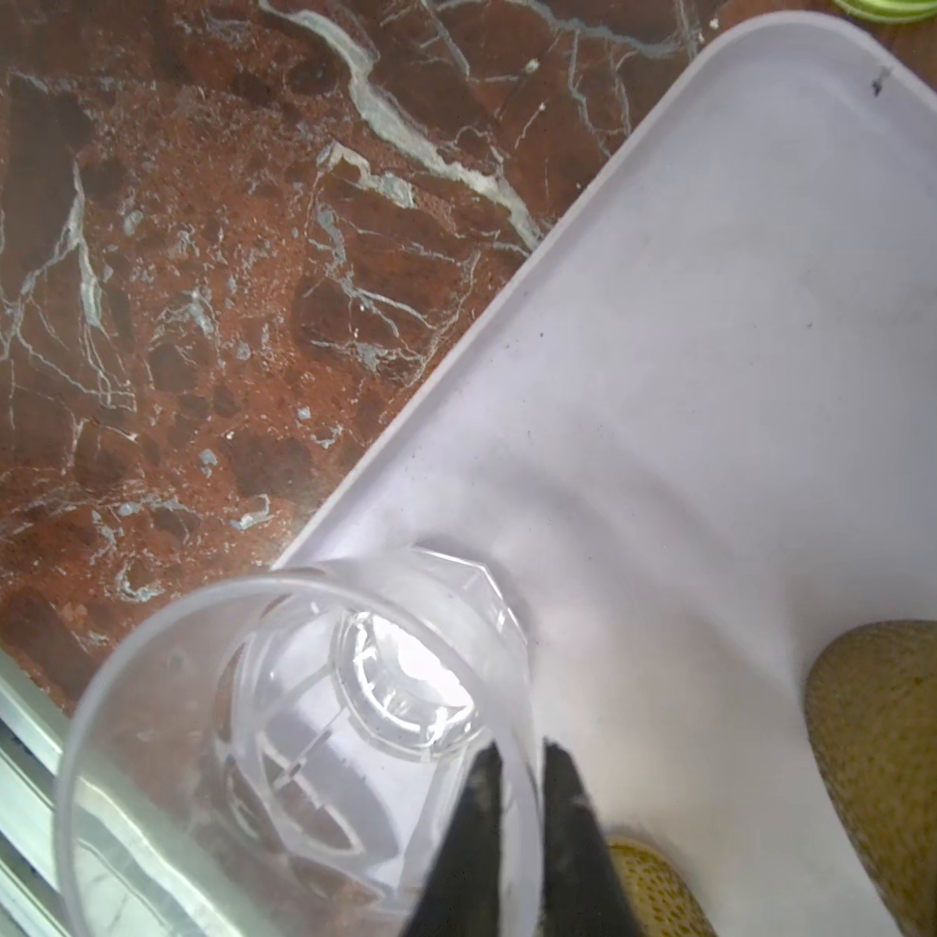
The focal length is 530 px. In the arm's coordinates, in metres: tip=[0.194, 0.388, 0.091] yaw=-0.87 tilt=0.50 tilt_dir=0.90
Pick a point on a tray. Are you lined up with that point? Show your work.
Tray: at (818, 395)
Where the gripper would land: (544, 645)
Gap right in the image ≈ 0.084 m
Gap up in the image ≈ 0.075 m
Image right, in the arm's axes = (cos(yaw), sin(yaw)) = (cos(-0.87), sin(-0.87)) = (0.645, -0.764)
Image up, in the arm's axes = (-sin(yaw), cos(yaw)) = (0.764, 0.645)
Move = gap right × image right + gap up × image up = 0.084 × (0.645, -0.764) + 0.075 × (0.764, 0.645) = (0.111, -0.016) m
New position = tip + move = (0.194, 0.388) + (0.111, -0.016) = (0.305, 0.372) m
Length of the move = √(0.111² + (-0.016)²) = 0.112 m
Lined up (within 0.02 m)? 0.112 ≥ 0.02, so no
